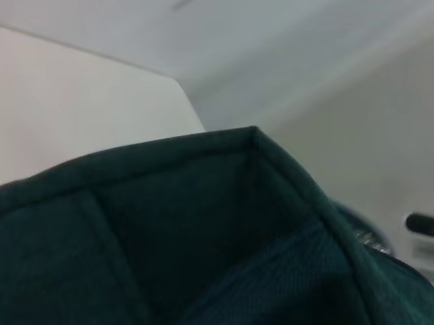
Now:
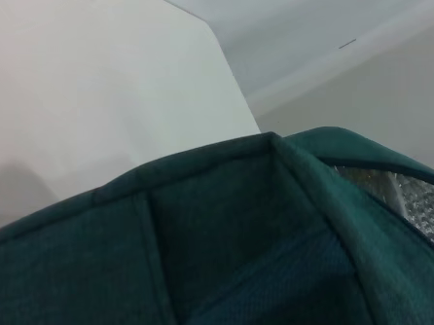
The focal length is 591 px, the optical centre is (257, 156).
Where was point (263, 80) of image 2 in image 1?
[229, 115]
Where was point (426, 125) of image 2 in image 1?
[389, 144]
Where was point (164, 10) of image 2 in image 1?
[124, 70]
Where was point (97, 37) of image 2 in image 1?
[60, 108]
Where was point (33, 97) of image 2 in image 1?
[2, 175]
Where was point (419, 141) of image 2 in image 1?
[384, 160]
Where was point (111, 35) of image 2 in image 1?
[72, 104]
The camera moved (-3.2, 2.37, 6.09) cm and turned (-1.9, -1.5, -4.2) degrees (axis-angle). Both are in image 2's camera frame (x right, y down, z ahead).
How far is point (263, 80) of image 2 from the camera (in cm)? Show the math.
Same point in image 1: (229, 115)
Lens distortion: small
Corrected for the turn = (229, 115) rotated by (1.9, 1.5, 4.2) degrees = (248, 94)
Shift in x = 248 - 263 = -15 px
Pixels from centre = 248 - 257 = -9 px
Depth = (focal length * move right - pixels from centre * move ahead) / shift = (591 * (-3.2) - (-9) * 6.09) / (-15) = (-1891.2 - (-54.81)) / (-15) = -1836.39 / (-15) = 122.4 cm
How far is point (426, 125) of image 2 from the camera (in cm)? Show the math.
Same point in image 1: (389, 144)
Lens distortion: small
Corrected for the turn = (389, 144) rotated by (1.9, 1.5, 4.2) degrees = (407, 135)
Shift in x = 407 - 426 = -19 px
Pixels from centre = 407 - 257 = 150 px
Depth = (focal length * move right - pixels from centre * move ahead) / shift = (591 * (-3.2) - 150 * 6.09) / (-19) = (-1891.2 - 913.5) / (-19) = -2804.7 / (-19) = 147.6 cm
